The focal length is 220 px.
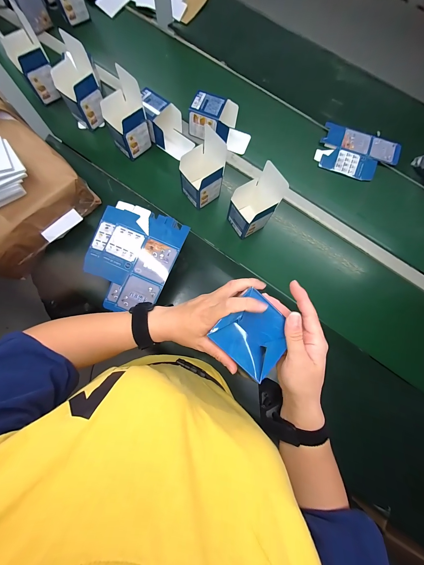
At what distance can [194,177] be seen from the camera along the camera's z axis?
61.0 centimetres

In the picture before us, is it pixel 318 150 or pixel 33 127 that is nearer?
pixel 33 127

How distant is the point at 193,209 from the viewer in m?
0.672

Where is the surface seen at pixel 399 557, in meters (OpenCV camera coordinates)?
(0.956, 1.407, 1.138)

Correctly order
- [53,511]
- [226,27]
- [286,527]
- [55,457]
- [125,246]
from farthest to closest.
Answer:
[226,27]
[125,246]
[286,527]
[55,457]
[53,511]

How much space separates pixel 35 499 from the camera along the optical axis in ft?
0.442

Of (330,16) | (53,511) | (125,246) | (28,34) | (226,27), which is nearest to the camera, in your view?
(53,511)

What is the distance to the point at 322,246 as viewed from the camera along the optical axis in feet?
2.126

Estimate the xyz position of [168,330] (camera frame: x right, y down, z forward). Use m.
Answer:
(-0.057, 0.063, 0.289)

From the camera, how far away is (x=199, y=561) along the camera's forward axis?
5.67 inches

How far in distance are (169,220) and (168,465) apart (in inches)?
17.63

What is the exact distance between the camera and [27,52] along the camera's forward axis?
0.576 metres

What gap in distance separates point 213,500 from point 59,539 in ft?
0.342

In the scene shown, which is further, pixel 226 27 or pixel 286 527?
pixel 226 27

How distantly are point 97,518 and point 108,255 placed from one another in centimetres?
44.4

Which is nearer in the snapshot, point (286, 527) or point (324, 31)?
point (286, 527)

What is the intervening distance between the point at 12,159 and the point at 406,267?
1026mm

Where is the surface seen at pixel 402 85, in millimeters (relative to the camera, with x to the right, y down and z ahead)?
(1531, -1580, 1860)

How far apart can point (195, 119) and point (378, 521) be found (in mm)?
1367

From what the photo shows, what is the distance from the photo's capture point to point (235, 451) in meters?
0.212

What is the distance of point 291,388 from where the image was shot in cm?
26.1

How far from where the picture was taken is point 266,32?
79.4 cm

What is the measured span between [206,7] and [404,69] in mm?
1973
